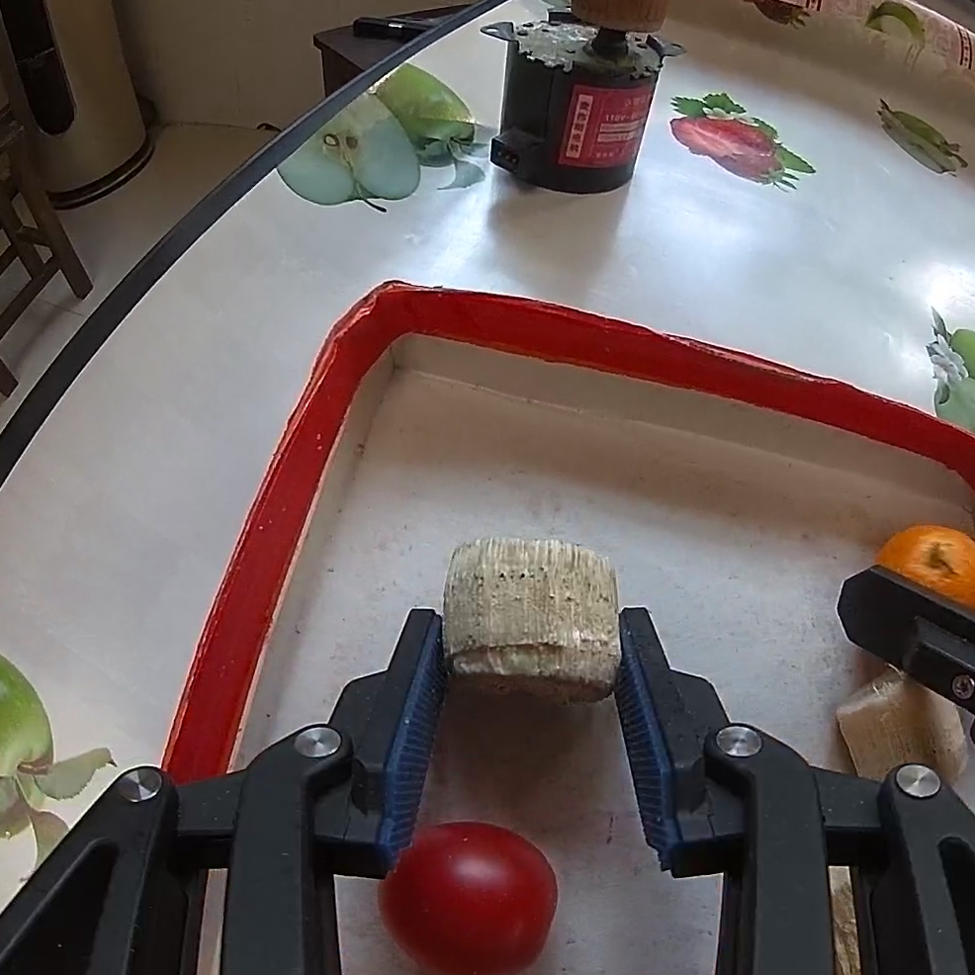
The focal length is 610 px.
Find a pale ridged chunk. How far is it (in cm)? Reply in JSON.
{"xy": [533, 612], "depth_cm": 10.5}
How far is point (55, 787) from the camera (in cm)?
9.7
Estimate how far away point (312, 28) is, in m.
1.16
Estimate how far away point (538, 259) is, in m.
0.20
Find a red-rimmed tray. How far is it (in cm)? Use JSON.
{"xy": [301, 512], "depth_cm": 12.5}
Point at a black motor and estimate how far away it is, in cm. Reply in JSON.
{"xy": [577, 107], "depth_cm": 18.6}
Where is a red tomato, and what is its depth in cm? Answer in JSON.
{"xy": [469, 899], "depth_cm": 8.2}
